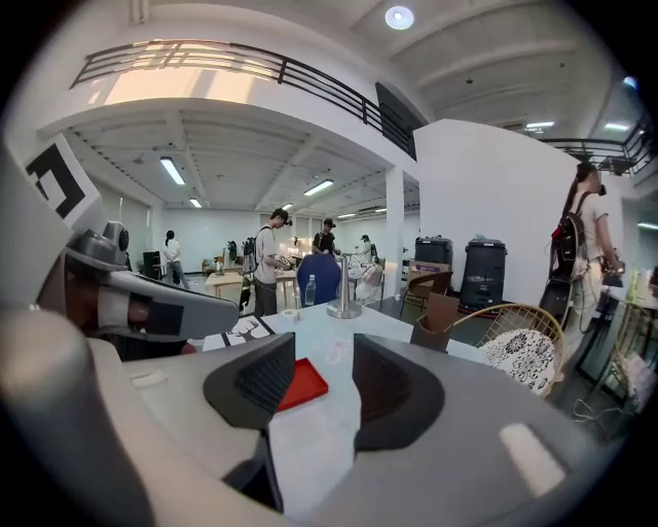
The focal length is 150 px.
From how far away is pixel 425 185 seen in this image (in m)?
2.692

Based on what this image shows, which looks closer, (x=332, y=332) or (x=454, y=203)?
(x=332, y=332)

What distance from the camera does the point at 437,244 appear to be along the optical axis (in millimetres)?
2069

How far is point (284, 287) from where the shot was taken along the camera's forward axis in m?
2.900

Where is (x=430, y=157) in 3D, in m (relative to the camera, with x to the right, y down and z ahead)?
(2.091, -2.079, 2.487)

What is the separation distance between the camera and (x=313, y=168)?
303.6 cm

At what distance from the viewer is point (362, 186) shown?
11.792 feet

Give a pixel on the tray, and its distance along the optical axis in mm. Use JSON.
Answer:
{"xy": [302, 383], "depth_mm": 268}

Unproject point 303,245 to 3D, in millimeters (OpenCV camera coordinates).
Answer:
(-868, -530, 5587)

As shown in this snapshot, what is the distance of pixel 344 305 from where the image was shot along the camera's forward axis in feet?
2.011

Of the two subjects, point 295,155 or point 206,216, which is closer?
point 295,155

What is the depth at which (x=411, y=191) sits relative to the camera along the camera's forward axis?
3.907 m

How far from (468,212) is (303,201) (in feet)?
15.485

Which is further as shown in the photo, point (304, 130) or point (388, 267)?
point (388, 267)

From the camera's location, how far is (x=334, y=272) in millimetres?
1442

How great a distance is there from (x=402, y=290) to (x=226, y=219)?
5.866 metres

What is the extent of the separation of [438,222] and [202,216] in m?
6.862

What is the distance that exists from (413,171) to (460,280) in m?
2.285
